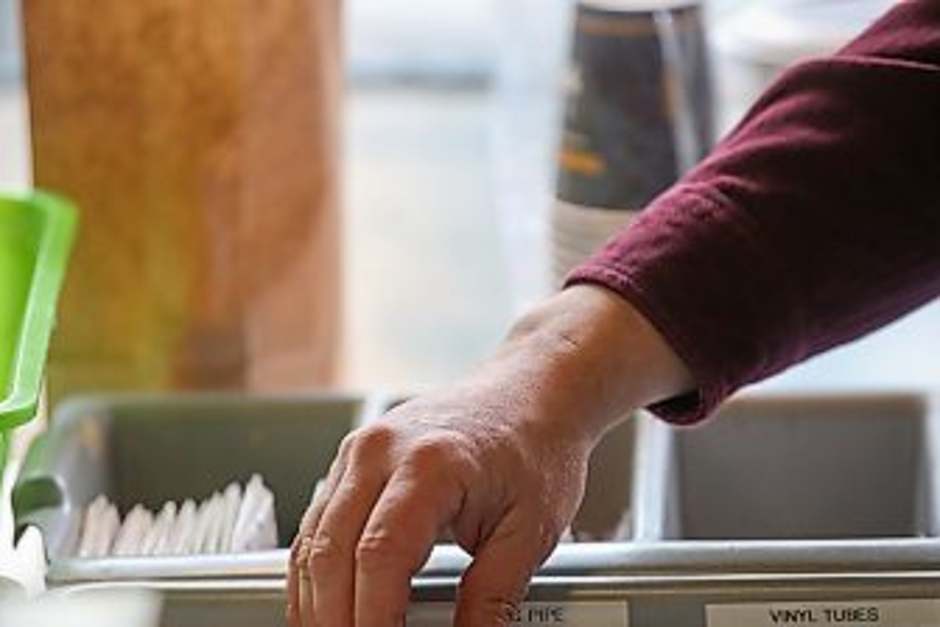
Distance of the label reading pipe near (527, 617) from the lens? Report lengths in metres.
1.49 m

